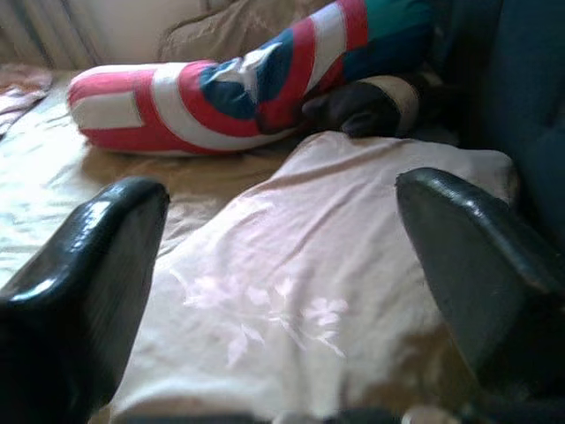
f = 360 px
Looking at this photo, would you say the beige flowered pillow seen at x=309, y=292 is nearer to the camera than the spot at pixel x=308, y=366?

No.

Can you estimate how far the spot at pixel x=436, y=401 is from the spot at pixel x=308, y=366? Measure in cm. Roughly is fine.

11cm.

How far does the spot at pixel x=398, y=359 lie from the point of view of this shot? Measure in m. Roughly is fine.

0.30m.

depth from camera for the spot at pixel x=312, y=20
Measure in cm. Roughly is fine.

72cm.

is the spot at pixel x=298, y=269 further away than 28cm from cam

Yes.

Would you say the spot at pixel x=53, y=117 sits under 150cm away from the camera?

Yes.

